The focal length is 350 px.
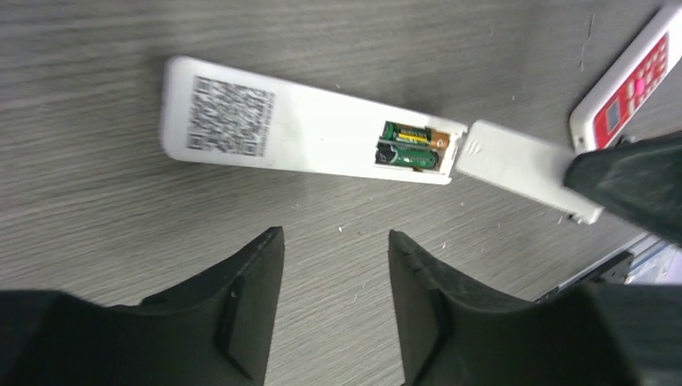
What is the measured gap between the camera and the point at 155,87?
0.423 ft

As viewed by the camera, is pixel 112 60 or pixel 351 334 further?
pixel 351 334

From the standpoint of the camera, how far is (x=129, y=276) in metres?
0.149

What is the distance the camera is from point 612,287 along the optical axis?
0.035 meters

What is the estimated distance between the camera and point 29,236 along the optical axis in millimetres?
126

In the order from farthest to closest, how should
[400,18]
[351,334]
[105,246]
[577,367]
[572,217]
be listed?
[572,217] > [351,334] > [400,18] > [105,246] > [577,367]

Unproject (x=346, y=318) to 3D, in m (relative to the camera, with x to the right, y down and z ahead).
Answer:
(0.003, 0.082, 0.228)

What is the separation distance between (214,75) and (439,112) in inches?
5.28

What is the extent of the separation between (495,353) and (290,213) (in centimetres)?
13.6

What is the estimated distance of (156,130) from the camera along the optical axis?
0.134 m

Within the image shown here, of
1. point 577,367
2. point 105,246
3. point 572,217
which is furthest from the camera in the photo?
point 572,217

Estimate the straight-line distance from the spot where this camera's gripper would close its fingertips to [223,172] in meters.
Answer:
0.056

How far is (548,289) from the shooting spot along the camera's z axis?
37.9 centimetres

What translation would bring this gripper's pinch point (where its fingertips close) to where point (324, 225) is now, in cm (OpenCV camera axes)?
(-0.6, -0.1, 4.2)

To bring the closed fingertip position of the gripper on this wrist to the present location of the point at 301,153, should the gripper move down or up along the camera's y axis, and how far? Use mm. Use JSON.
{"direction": "up", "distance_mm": 35}

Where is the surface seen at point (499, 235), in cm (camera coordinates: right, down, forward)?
(13.1, 3.4, 28.7)

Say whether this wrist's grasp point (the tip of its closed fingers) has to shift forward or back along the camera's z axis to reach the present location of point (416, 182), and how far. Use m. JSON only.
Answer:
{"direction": "forward", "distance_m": 0.067}

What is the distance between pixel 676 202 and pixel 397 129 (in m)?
0.113

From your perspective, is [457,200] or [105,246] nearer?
[105,246]

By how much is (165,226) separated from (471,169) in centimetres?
13.6

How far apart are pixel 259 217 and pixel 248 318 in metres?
0.084

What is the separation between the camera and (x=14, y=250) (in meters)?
0.125

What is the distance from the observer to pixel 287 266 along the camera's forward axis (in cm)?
18.9

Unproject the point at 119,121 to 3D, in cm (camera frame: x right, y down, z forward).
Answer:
(-8.2, -2.7, 12.7)

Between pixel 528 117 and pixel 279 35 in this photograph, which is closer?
pixel 279 35

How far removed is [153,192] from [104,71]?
4.8cm

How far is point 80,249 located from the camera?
0.444ft
